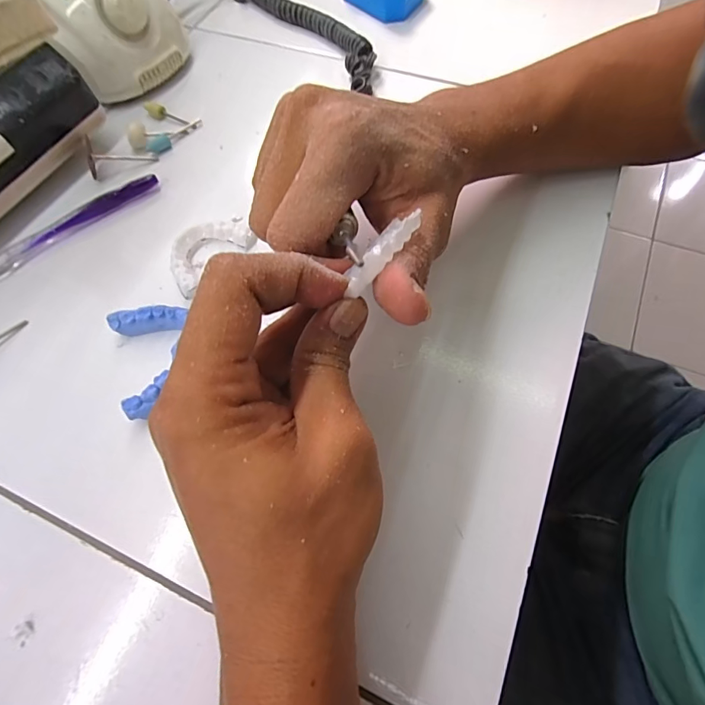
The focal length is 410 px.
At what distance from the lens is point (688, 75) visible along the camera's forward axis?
244mm

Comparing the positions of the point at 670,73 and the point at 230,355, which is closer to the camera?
the point at 230,355

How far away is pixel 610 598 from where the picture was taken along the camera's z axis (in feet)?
1.131

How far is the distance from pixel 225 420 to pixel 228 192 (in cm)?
22.4

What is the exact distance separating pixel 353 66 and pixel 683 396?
45.8 centimetres

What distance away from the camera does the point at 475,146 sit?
21.5 cm

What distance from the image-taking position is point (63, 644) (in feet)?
1.789

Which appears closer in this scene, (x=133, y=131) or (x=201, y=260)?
(x=201, y=260)

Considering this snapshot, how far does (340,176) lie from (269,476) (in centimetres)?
11.6

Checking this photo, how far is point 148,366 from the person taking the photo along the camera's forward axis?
242 millimetres

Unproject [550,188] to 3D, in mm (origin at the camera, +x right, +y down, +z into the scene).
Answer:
(137, -113, 286)

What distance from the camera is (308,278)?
149 millimetres

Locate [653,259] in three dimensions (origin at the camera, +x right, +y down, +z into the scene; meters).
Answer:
(0.927, -0.288, 1.274)

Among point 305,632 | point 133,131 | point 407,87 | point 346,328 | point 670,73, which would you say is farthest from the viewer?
point 407,87

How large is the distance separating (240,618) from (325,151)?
0.167 meters

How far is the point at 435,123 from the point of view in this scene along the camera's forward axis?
0.202m

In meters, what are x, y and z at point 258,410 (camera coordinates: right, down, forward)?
(-0.032, 0.020, 0.140)

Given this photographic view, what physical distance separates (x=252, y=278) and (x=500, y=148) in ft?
0.563

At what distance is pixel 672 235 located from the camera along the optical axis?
48.54 inches

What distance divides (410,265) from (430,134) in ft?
0.246

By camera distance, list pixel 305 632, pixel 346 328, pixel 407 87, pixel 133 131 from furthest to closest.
pixel 407 87
pixel 133 131
pixel 346 328
pixel 305 632

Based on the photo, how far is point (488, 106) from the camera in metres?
0.223
